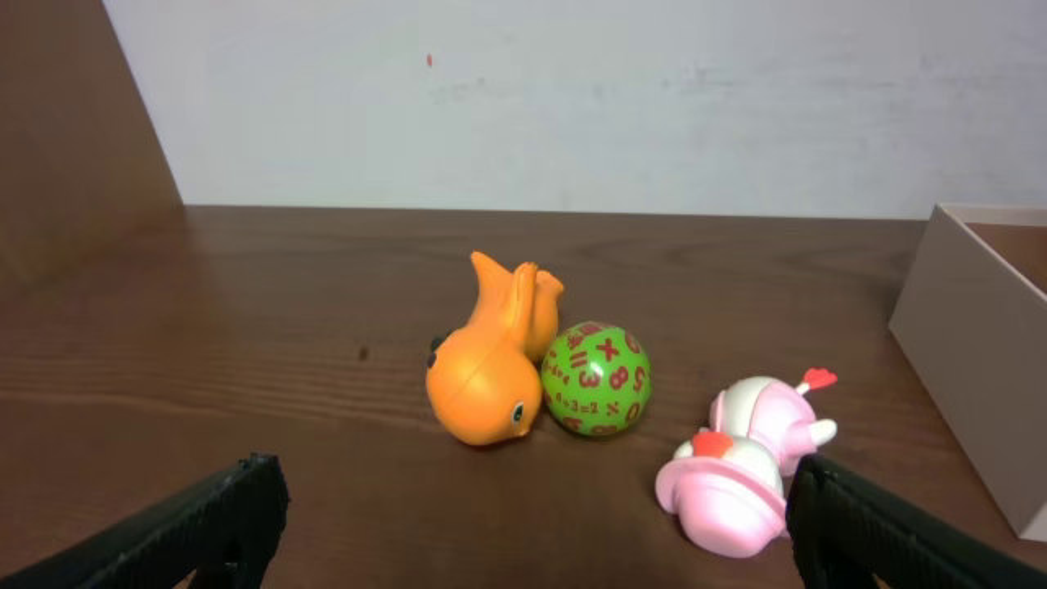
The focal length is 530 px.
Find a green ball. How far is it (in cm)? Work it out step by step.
Location: (594, 365)
Opposite edges: (596, 323), (596, 434)
Apparent size = 434 − 323 = 111 px
True size ≈ 6.4 cm
Distance = focal length × true size / apparent size = 530 × 6.4 / 111 = 30.6 cm
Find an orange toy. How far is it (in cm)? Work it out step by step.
Location: (481, 378)
Opposite edges: (437, 339), (536, 362)
Apparent size = √((536 − 437)² + (362 − 339)²) = 102 px
True size ≈ 6.1 cm
Distance = focal length × true size / apparent size = 530 × 6.1 / 102 = 31.7 cm
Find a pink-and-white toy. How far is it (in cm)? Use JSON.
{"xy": [717, 485], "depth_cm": 24.4}
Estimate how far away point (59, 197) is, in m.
0.551
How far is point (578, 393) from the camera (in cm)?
29.7
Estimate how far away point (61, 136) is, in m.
0.553
